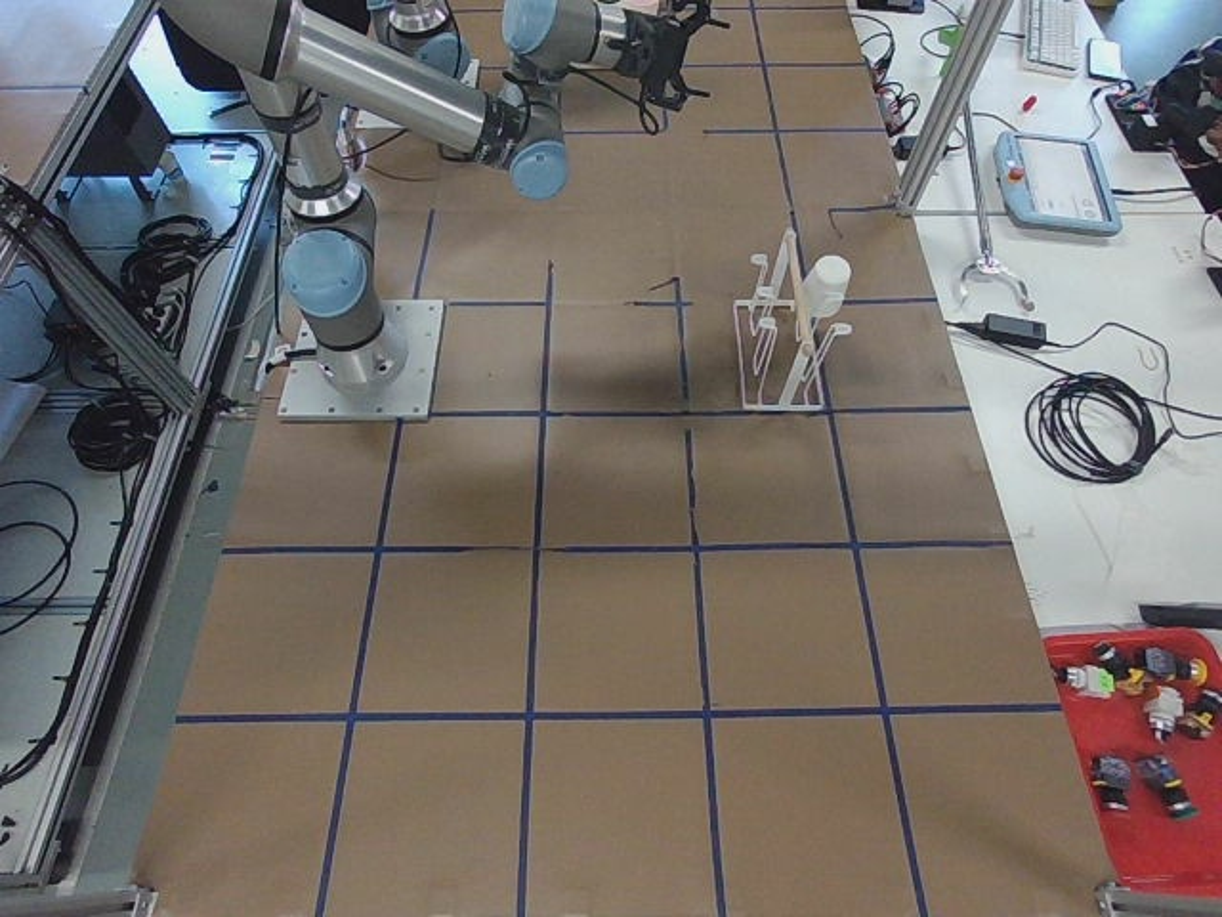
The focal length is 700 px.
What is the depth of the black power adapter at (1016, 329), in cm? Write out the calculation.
Physical span ≈ 11.6 cm
Edge pixels: (984, 325), (1047, 333)
Apparent span = √((1047 - 984)² + (333 - 325)²) = 64 px
Distance from the camera = focal length · physical span / apparent span = 700 · 11.6 / 64 = 126.9 cm
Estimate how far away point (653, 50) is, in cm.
91.7
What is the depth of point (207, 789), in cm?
90.4
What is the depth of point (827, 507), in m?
1.09
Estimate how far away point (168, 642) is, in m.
1.80
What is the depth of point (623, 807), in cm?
89.0
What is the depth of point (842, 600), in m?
1.02
